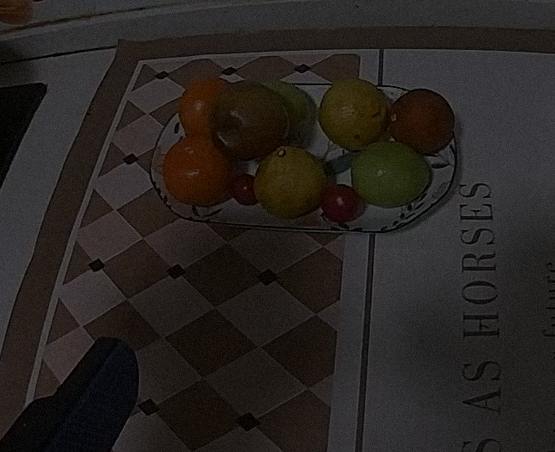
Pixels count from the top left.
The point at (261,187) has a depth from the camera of 0.417 meters.
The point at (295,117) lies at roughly 0.458 meters from the camera.
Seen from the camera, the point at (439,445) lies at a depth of 0.341 meters.
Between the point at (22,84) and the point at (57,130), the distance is 0.127 meters.
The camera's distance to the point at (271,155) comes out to 0.420 meters.
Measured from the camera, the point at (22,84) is 0.636 meters away.
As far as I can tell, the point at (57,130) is 0.579 meters from the camera.
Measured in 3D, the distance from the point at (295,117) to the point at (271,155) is 0.057 meters.
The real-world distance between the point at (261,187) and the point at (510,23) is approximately 0.344 meters.
